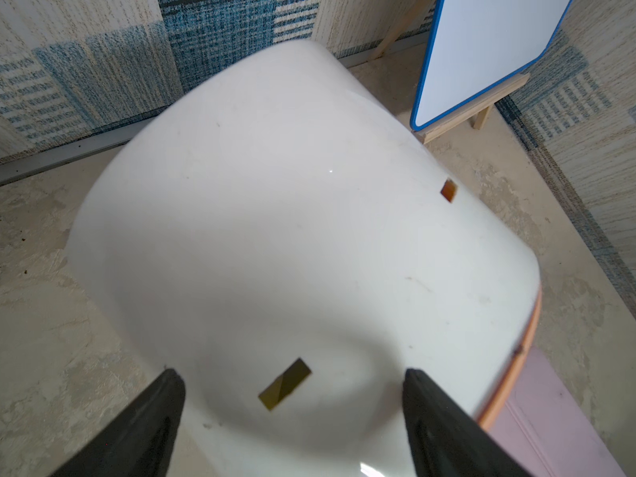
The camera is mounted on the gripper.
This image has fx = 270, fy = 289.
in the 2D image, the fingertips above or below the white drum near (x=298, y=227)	below
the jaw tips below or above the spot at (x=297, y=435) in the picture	above
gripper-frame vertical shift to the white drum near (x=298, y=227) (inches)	1.6 up
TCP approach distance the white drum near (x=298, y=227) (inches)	1.5
